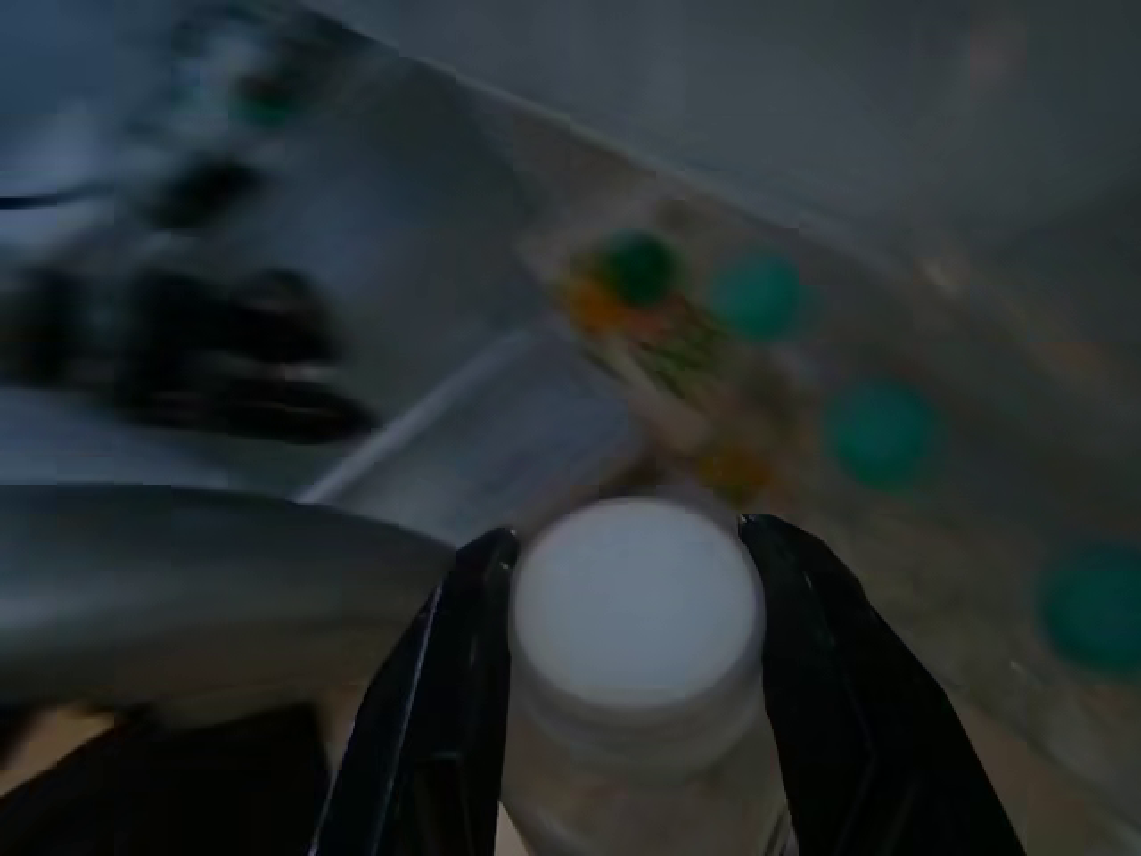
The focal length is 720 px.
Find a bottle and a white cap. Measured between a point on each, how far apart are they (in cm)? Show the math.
Bottle: pixel (639, 735), depth ≈ 8.5 cm
White cap: pixel (639, 598), depth ≈ 9.0 cm
Offset across the image ≈ 1.5 cm
Depth offset = 9.0 - 8.5 = 0.5 cm
Straight-line distance = √(offset across the image² + depth offset²) = √(1.5² + 0.5²) = 1.6 cm
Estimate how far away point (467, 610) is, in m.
0.083
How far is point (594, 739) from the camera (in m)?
0.087
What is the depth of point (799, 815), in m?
0.076
